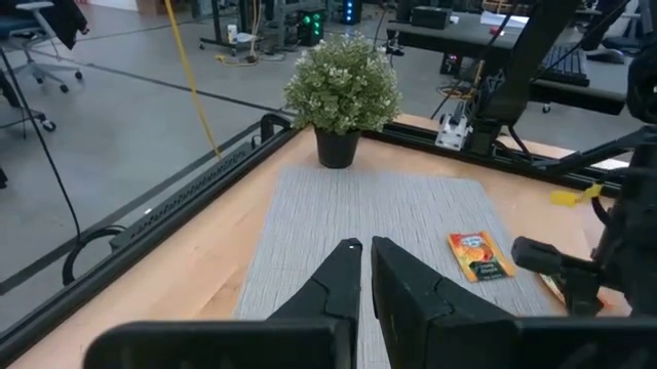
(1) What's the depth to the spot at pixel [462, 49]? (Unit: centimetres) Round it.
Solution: Roughly 104 cm from the viewpoint.
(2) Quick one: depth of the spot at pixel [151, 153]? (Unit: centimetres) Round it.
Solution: The camera is 222 cm from the spot at pixel [151, 153].
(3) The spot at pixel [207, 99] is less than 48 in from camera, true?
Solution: Nope
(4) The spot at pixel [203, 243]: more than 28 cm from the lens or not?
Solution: Yep
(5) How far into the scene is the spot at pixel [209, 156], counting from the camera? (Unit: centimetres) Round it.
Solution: It's 224 cm away.
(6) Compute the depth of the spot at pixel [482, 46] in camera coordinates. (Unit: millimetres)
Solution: Around 1007 mm.
